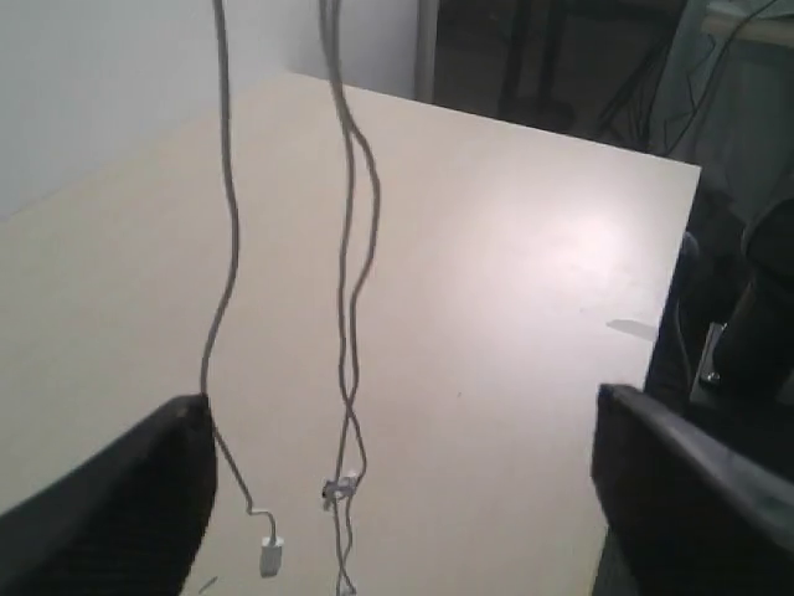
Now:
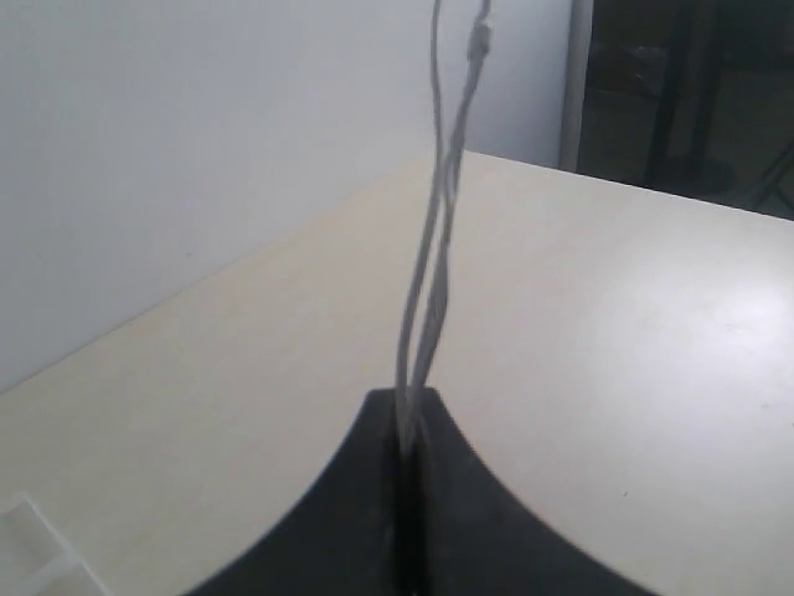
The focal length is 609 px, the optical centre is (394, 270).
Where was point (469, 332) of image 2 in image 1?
[318, 260]
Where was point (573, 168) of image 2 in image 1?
[431, 102]
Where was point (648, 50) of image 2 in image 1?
out of view
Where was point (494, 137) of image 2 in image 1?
[347, 68]
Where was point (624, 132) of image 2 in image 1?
[479, 73]
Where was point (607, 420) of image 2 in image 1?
[447, 333]
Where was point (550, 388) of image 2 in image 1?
[395, 308]
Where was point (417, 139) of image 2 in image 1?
[263, 66]
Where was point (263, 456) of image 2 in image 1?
[94, 397]
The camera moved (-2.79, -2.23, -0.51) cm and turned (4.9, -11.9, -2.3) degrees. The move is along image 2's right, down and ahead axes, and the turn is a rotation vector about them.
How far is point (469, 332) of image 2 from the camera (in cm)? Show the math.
Match in image 1: (318, 260)
Lens distortion: small
Corrected for the turn = (318, 260) rotated by (-4.9, 11.9, 2.3) degrees = (444, 312)
Parallax in x = 444 - 469 = -25 px
Pixels from centre = 444 - 394 = 50 px
Depth = (focal length × move right - pixels from centre × move ahead) / parallax = (609 × (-2.79) - 50 × (-0.51)) / (-25) = (-1699.11 - (-25.5)) / (-25) = -1673.61 / (-25) = 66.9 cm
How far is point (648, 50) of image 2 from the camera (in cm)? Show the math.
Match in image 1: out of view, so can't triangulate
Depth ≈ 271.4 cm
